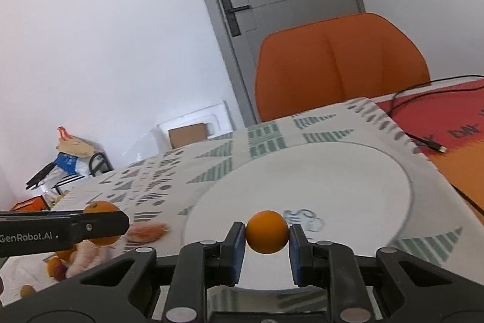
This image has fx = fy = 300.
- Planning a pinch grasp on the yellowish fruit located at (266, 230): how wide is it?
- 1.8 centimetres.
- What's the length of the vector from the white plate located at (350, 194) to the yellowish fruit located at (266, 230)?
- 17.5 centimetres.
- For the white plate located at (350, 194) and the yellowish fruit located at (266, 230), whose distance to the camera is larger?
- The white plate.
